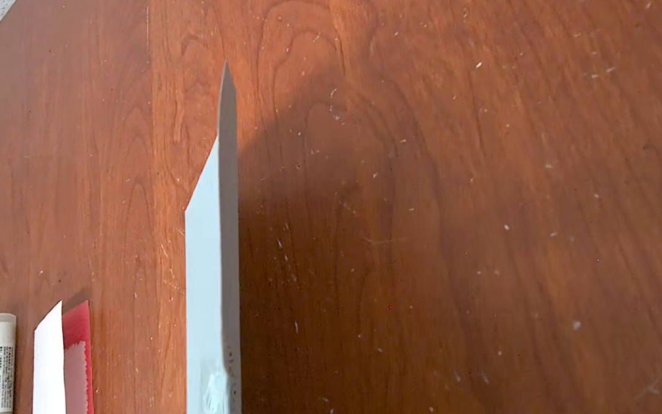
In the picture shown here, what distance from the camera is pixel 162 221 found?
0.262 metres

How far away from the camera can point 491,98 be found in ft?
0.615

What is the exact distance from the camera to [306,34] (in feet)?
0.790

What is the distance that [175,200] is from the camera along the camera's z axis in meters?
0.261

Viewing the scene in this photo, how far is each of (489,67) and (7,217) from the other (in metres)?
0.457

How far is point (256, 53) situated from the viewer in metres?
0.256

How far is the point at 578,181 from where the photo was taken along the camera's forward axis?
16.7cm

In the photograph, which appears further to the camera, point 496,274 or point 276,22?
point 276,22

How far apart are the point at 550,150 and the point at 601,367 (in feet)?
0.227

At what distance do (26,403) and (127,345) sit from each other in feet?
0.471

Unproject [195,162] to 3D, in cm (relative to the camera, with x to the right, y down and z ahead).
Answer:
(-8.8, -2.7, 26.1)

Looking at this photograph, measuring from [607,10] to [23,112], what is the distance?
1.661ft

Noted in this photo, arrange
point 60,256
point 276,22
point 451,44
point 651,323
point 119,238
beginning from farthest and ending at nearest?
point 60,256, point 119,238, point 276,22, point 451,44, point 651,323

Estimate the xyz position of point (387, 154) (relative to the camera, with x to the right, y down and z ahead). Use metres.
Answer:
(0.022, -0.021, 0.201)

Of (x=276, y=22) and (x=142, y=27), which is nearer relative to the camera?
(x=276, y=22)

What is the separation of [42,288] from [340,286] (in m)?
0.287

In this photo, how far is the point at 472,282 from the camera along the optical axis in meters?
0.172

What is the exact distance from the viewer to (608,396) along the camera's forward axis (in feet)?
0.485

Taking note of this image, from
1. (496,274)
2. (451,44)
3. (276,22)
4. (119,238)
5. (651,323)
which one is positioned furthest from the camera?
(119,238)

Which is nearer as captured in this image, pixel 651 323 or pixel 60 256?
pixel 651 323

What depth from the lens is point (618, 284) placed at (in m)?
0.155

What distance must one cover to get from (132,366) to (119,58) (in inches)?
9.52

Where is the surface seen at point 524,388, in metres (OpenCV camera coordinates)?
(0.062, 0.058, 0.157)
